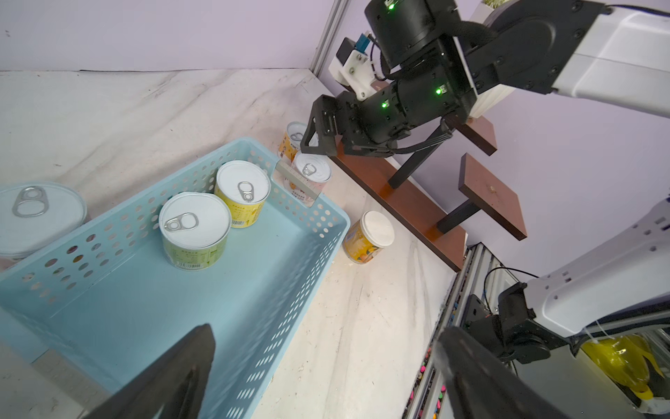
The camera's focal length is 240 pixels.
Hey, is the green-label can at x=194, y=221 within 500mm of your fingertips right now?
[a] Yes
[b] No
[a] Yes
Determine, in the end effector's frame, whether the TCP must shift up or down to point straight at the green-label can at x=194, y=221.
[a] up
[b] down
[b] down
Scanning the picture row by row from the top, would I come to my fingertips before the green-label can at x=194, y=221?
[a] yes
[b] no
[b] no
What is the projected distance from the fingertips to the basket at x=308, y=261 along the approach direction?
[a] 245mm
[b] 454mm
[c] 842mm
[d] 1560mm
[a] 245mm
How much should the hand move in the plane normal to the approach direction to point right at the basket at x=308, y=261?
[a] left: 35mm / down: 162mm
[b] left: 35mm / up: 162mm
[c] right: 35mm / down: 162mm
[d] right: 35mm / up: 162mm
[a] left: 35mm / down: 162mm
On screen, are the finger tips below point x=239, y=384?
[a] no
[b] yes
[a] no
